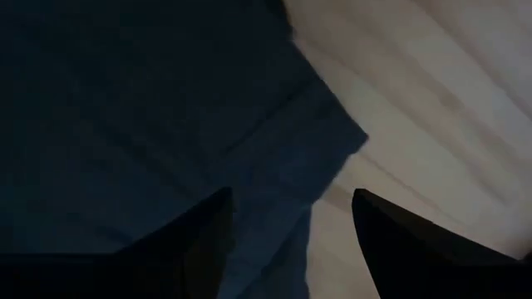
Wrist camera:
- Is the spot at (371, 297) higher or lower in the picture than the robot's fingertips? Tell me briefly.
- In the picture, the spot at (371, 297) appears lower than the robot's fingertips.
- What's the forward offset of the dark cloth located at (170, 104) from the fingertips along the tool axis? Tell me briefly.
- About 6.4 cm, forward only.
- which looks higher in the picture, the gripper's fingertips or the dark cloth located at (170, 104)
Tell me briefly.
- The dark cloth located at (170, 104) is higher in the picture.
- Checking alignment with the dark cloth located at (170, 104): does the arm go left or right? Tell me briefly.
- My answer: left.
